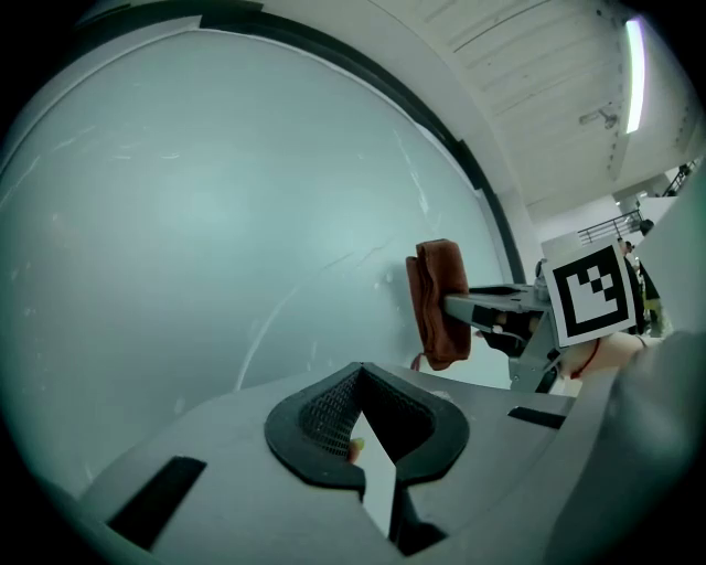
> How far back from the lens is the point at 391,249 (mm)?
Approx. 209 millimetres
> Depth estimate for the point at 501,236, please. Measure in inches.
Approx. 30.5 inches
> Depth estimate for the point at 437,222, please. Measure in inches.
Approx. 12.9 inches
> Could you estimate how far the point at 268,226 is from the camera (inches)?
Approx. 5.0 inches
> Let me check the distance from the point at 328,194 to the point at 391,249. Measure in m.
Approx. 0.102 metres
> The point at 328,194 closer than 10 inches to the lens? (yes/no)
Yes
